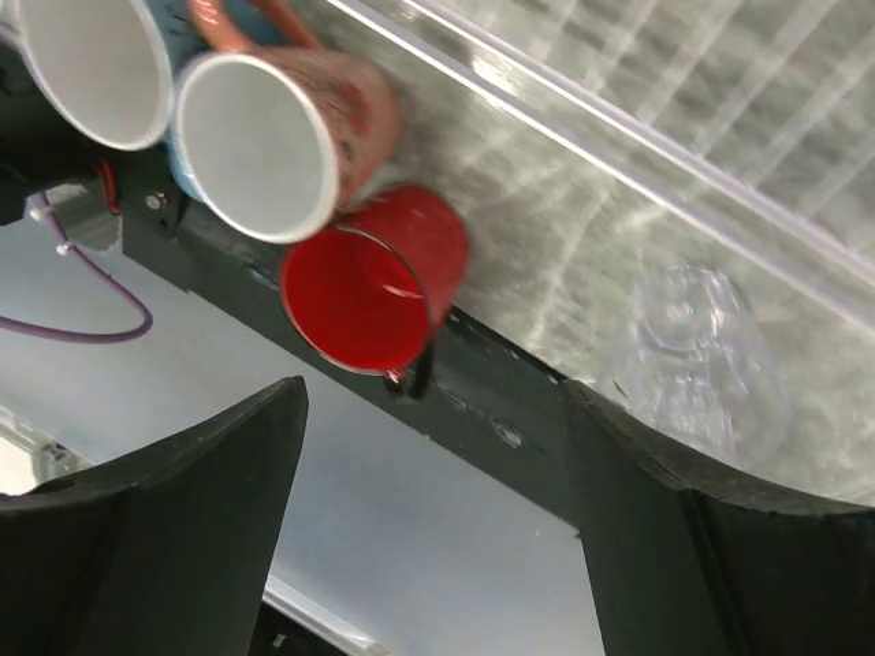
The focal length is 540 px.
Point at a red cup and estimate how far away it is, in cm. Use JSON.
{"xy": [369, 287], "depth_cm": 34.5}
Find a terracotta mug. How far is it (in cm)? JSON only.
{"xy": [283, 129], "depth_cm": 24.9}
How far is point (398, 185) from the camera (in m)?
0.33
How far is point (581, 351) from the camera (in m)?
0.35
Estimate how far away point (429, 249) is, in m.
0.28
